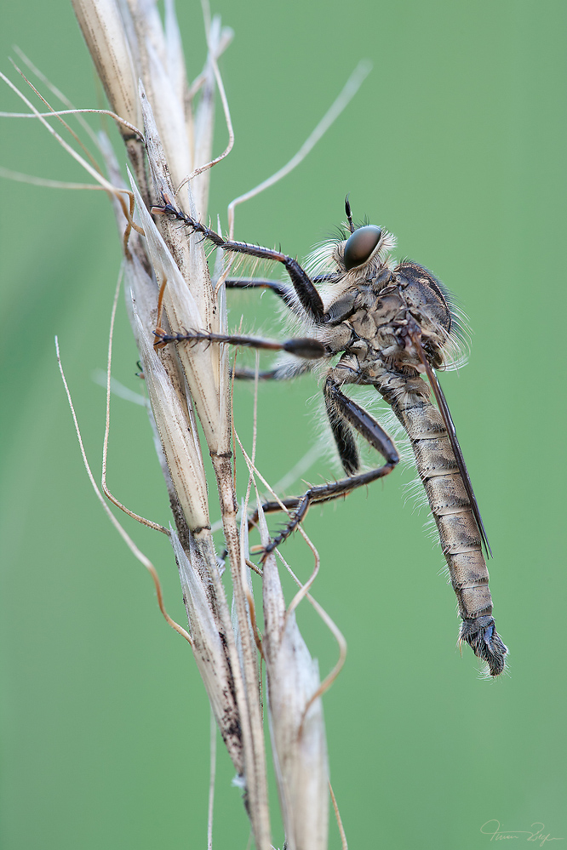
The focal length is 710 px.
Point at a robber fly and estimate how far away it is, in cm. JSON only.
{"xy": [398, 367], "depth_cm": 2.8}
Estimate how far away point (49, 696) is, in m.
0.020
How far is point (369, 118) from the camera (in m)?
0.031
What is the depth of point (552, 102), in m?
0.031
